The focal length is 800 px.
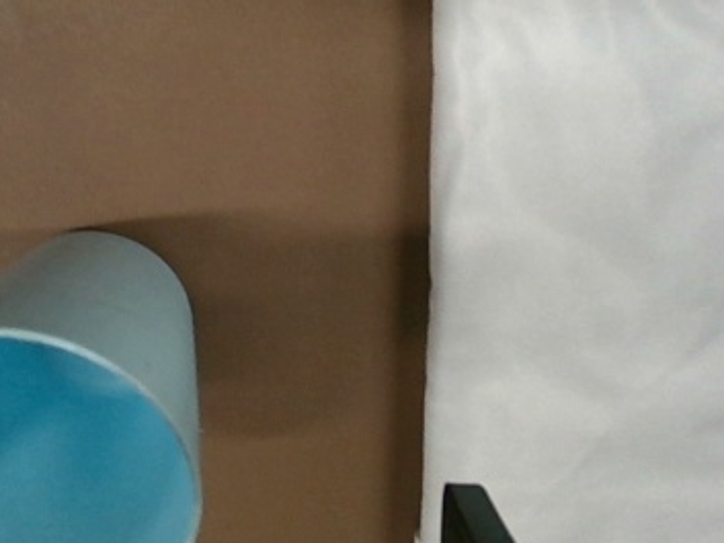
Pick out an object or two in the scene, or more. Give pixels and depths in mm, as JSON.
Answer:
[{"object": "blue cup", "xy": [35, 451], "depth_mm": 212}]

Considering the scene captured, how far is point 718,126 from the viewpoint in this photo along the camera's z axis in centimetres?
22.1

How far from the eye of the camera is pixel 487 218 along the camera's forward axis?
8.75 inches

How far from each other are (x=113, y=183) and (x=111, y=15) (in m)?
0.046

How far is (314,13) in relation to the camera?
204mm

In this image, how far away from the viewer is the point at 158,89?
20.8 cm

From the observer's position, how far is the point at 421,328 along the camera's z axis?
243 millimetres

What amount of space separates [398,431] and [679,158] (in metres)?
0.114

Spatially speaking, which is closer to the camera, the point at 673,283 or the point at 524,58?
the point at 524,58

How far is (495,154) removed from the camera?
216mm

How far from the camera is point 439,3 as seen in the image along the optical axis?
199mm

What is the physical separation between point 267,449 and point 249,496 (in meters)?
0.020

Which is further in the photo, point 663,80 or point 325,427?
point 325,427

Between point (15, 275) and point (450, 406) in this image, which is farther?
point (450, 406)

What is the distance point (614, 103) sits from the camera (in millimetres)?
215

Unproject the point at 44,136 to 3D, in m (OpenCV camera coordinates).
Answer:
(-0.088, -0.037, 0.209)

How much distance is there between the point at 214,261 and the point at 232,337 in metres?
0.025

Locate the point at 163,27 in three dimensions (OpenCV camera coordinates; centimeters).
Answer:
(-5.2, -6.4, 20.1)
